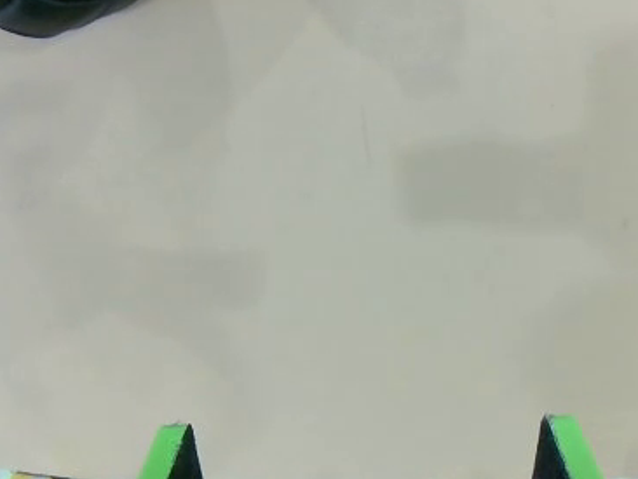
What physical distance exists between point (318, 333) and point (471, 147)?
0.405ft

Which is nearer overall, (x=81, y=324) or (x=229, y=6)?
(x=229, y=6)

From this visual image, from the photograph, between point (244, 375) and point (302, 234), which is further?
point (244, 375)

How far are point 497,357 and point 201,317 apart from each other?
15.6 centimetres

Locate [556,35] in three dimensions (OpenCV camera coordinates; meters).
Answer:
(0.092, -0.081, 0.228)

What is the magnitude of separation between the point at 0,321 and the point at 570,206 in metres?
0.36

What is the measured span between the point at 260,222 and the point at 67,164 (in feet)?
0.38

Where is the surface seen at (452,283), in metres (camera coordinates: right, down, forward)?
(0.061, 0.020, 0.284)

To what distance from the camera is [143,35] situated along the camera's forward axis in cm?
28.1

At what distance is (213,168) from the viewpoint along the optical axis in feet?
0.98

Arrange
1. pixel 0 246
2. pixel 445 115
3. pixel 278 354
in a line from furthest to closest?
pixel 0 246
pixel 278 354
pixel 445 115

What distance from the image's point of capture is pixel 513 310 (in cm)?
28.0

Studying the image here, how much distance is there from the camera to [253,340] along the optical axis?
332 mm

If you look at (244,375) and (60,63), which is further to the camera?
(244,375)

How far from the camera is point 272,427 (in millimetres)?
355

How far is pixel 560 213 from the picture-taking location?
0.26m

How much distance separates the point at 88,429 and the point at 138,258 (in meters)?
0.16

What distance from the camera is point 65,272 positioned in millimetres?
356

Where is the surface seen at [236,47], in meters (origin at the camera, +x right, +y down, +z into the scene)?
(-0.037, -0.085, 0.270)

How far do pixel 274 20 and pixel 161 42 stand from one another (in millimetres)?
58

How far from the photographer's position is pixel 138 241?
0.33 m

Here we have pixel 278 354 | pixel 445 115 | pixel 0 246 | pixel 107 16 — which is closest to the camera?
pixel 445 115

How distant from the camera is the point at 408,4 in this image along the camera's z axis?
0.24 m
